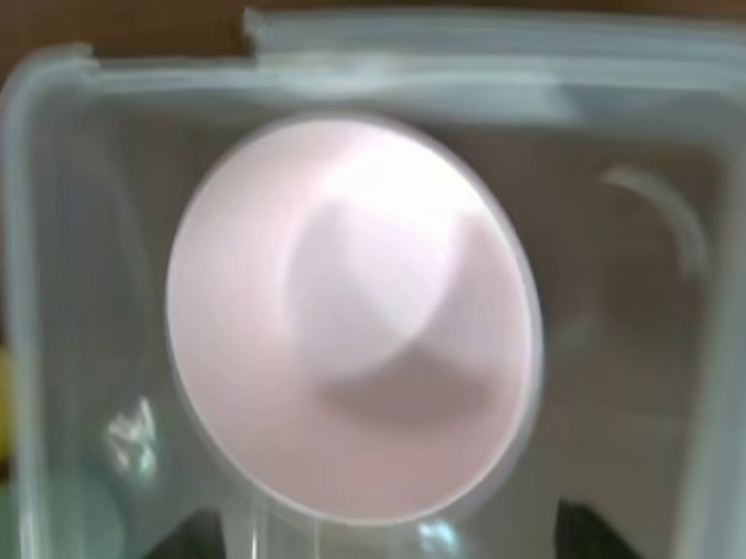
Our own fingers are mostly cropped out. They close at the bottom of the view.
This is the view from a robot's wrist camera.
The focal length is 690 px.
<question>How much more must the gripper move forward for its fingers to be level with the pink bowl at (353,315)? Report lengths in centimeters. Just the number.</question>
<answer>15.0</answer>
<question>How much more must the gripper move forward for its fingers to be level with the container at (666,143)? Report lengths in centimeters. Just the number.</question>
<answer>12.9</answer>
<question>In end-effector terms, how much left/right and up/down until the tool tip points at the container at (666,143)? Report lengths in centimeters.</question>
<answer>right: 8.4, up: 2.7</answer>
<question>What left-right shift would put the TCP in line with the pink bowl at (353,315)? Report lengths in centimeters.</question>
<answer>left: 0.8</answer>
